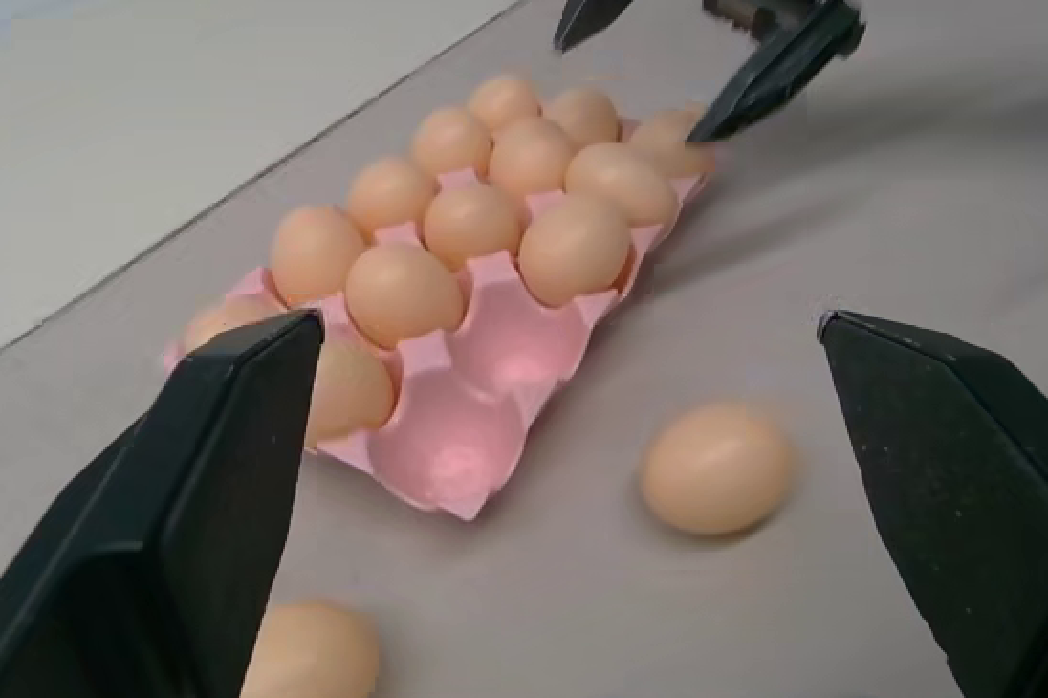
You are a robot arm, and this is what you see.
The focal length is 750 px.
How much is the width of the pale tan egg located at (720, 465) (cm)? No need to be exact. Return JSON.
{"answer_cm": 4}
